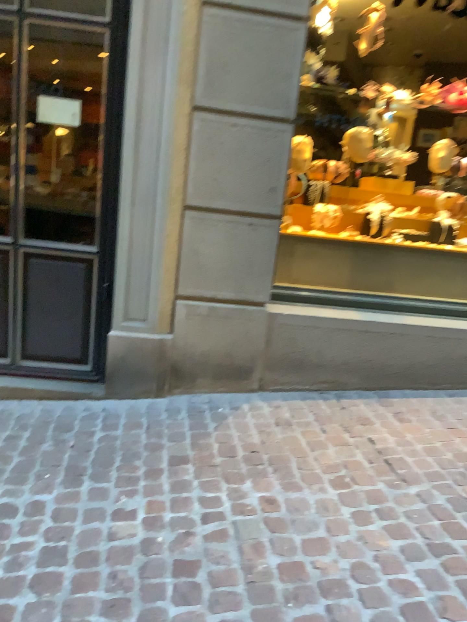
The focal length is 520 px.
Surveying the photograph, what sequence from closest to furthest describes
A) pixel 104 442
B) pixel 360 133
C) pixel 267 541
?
1. pixel 267 541
2. pixel 104 442
3. pixel 360 133

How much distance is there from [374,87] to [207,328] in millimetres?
1784

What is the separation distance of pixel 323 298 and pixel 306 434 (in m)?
0.90

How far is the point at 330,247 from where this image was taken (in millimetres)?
3180

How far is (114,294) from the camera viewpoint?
2742mm

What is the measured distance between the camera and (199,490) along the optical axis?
2.02 metres

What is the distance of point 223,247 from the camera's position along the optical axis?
109 inches

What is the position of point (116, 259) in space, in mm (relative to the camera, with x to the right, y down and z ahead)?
(-604, -231, 2705)

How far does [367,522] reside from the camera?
6.09 ft

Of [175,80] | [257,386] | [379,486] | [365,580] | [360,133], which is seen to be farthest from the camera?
[360,133]

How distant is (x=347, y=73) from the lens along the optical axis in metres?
3.14

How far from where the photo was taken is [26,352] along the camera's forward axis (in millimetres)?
2885

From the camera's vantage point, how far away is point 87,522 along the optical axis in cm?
181

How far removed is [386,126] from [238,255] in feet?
4.43

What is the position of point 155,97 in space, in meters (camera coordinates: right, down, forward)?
(-0.37, -1.01, 2.53)

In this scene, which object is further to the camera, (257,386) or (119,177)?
(257,386)

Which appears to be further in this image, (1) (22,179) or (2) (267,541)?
(1) (22,179)

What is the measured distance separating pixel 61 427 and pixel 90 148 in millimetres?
1413

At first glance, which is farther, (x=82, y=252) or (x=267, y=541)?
(x=82, y=252)

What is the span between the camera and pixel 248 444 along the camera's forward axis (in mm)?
2381

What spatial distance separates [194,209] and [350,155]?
1221 mm

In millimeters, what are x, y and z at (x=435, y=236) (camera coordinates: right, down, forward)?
(1298, -439, 3322)

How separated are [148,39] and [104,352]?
5.23 ft
